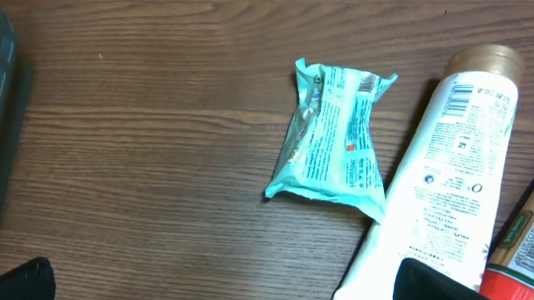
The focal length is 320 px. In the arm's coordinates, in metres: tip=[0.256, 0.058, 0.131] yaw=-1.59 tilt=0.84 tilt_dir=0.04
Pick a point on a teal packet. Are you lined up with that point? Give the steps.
Teal packet: pixel (327, 170)
Where the gripper would land, going straight down: (230, 285)
Gap right in the picture ≈ 0.068 m
Gap up in the picture ≈ 0.074 m
Picture right, in the arm's axes = (cos(yaw), sin(yaw)) = (cos(-1.59), sin(-1.59)) = (-0.019, -1.000)
Picture up, in the arm's axes = (-sin(yaw), cos(yaw)) = (1.000, -0.019)
Move = gap right × picture right + gap up × picture up = 0.068 × (-0.019, -1.000) + 0.074 × (1.000, -0.019) = (0.073, -0.069) m
Target = tip + move = (0.256, 0.058) + (0.073, -0.069) = (0.329, -0.011) m
Distance to move = √(0.073² + (-0.069)²) = 0.100 m
Lined up (within 0.02 m)? 0.100 ≥ 0.02, so no
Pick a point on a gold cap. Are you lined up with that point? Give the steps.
Gold cap: pixel (493, 58)
Where the gripper would land, going straight down: (230, 285)
Gap right in the picture ≈ 0.185 m
Gap up in the picture ≈ 0.150 m
Picture right, in the arm's axes = (cos(yaw), sin(yaw)) = (cos(-1.59), sin(-1.59)) = (-0.019, -1.000)
Picture up, in the arm's axes = (-sin(yaw), cos(yaw)) = (1.000, -0.019)
Move = gap right × picture right + gap up × picture up = 0.185 × (-0.019, -1.000) + 0.150 × (1.000, -0.019) = (0.146, -0.188) m
Target = tip + move = (0.256, 0.058) + (0.146, -0.188) = (0.402, -0.130) m
Distance to move = √(0.146² + (-0.188)²) = 0.238 m
Lined up (within 0.02 m)? 0.238 ≥ 0.02, so no
